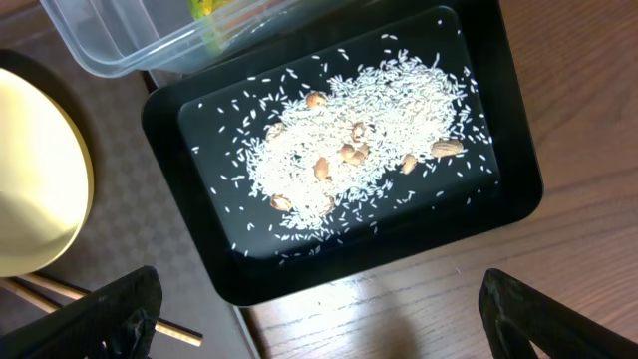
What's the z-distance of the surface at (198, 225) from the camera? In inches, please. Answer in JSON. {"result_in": 10.8}
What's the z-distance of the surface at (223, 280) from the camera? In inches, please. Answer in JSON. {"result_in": 11.0}
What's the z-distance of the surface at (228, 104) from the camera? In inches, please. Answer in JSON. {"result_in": 10.9}
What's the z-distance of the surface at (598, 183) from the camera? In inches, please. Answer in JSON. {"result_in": 11.2}
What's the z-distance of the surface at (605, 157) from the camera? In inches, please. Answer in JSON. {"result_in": 11.0}
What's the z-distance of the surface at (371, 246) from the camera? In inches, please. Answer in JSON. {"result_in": 11.4}
